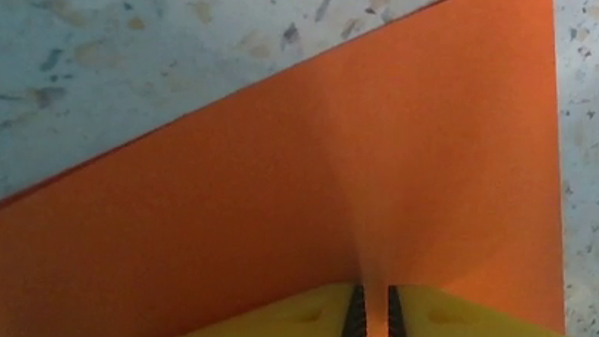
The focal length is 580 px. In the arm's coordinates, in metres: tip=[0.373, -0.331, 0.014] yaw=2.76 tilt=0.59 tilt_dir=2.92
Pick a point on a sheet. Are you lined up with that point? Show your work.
Sheet: pixel (337, 174)
Where the gripper would land: (371, 307)
Error right in the image ≈ -0.006 m
Error up in the image ≈ 0.027 m
Image right, in the arm's axes = (cos(yaw), sin(yaw)) = (cos(2.76), sin(2.76)) = (-0.928, 0.372)
Image up, in the arm's axes = (-sin(yaw), cos(yaw)) = (-0.372, -0.928)
Move = error right · image right + error up · image up = -0.006 · (-0.928, 0.372) + 0.027 · (-0.372, -0.928) = (-0.004, -0.027) m
New position = tip + move = (0.373, -0.331) + (-0.004, -0.027) = (0.369, -0.358) m
Distance to move = √((-0.004)² + (-0.027)²) = 0.027 m
Lined up (within 0.02 m)? 0.027 ≥ 0.02, so no
